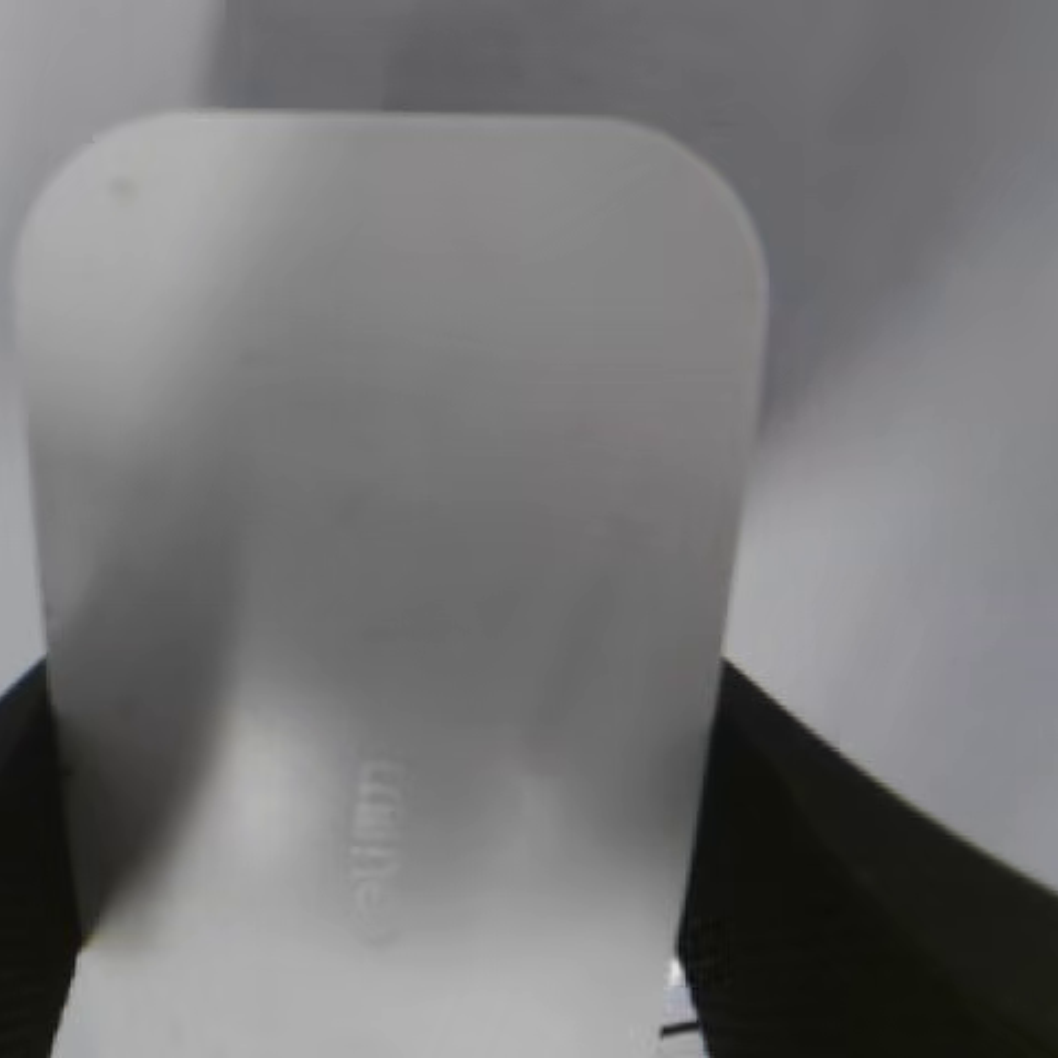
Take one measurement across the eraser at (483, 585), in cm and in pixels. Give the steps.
Physical size ≈ 5.8 cm
Opposite edges: (42, 585), (728, 585)
Apparent size = 728 − 42 = 686 px
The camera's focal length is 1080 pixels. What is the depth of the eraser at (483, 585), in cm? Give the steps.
Depth = focal length × physical size / apparent size = 1080 × 5.8 / 686 = 9.1 cm
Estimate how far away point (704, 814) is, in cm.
10.0
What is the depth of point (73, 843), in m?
0.10
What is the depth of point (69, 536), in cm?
9.1
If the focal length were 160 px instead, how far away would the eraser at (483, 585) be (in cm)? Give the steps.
Depth = focal length × physical size / apparent size = 160 × 5.8 / 686 = 1.4 cm
